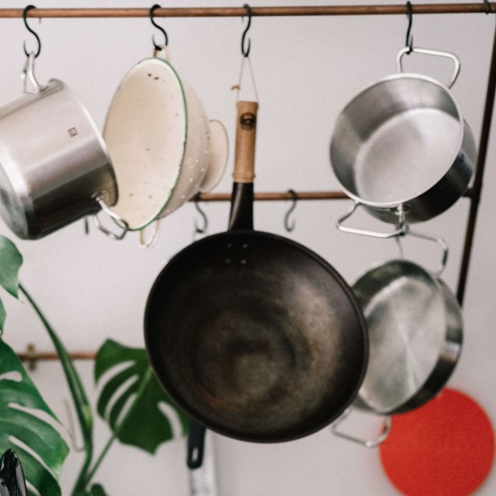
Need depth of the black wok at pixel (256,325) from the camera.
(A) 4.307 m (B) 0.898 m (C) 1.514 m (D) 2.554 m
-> (C) 1.514 m
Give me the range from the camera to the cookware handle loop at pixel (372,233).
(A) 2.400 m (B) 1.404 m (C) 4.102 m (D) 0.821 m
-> (B) 1.404 m
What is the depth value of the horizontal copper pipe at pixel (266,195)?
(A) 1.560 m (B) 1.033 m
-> (A) 1.560 m
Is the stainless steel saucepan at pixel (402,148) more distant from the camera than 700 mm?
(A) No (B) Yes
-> (B) Yes
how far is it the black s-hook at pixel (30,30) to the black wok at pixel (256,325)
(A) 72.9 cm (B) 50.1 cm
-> (B) 50.1 cm
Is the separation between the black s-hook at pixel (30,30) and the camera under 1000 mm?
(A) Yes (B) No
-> (B) No
